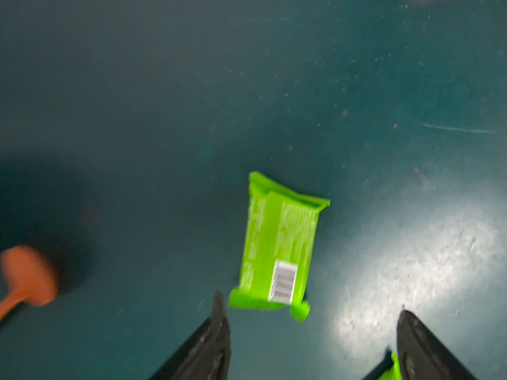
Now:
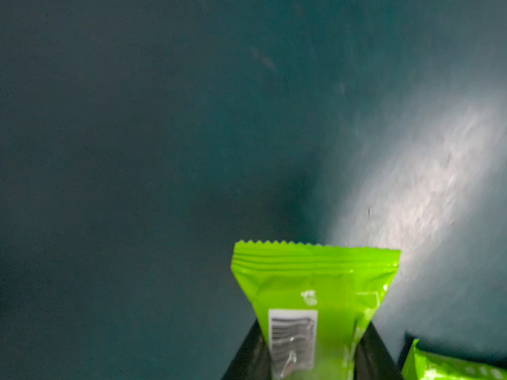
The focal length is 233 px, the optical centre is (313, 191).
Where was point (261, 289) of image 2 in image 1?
moved
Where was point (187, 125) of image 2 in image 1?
[353, 202]
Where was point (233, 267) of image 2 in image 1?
moved
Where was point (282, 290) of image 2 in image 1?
moved
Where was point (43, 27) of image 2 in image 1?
[285, 100]
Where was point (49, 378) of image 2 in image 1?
[130, 351]
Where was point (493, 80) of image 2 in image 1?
out of view
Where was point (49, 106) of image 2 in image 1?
[260, 148]
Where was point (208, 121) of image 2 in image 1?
[370, 206]
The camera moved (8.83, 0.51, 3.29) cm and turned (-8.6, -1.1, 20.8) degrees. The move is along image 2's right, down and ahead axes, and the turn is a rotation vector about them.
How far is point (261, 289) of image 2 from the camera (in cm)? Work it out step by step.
In image 1: it moved, so can't triangulate
Estimated depth ~ 7.0 cm
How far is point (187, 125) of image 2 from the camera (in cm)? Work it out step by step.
In image 1: (353, 202)
Lens distortion: small
Corrected for the turn = (353, 202) rotated by (8.6, 1.1, -20.8) degrees = (353, 152)
Parallax in x = 353 - 187 = 166 px
Pixels from centre = 353 - 313 = 40 px
Depth = (focal length * move right - pixels from centre * move ahead) / parallax = (233 * 8.83 - 40 * 3.29) / 166 = (2057.39 - 131.6) / 166 = 1925.79 / 166 = 11.6 cm
